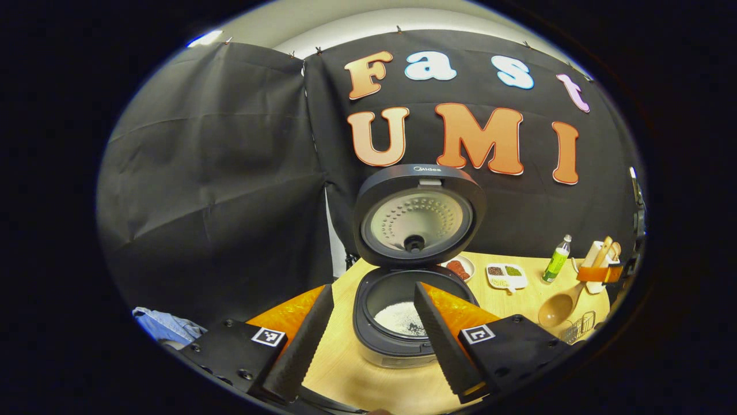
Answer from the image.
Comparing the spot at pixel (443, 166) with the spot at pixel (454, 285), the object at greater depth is the spot at pixel (454, 285).
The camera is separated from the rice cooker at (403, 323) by 0.327m.
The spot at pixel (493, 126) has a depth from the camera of 0.523m.
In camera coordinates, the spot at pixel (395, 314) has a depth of 0.354m.
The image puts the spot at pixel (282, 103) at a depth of 0.722m.
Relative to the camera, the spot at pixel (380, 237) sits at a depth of 0.355m.
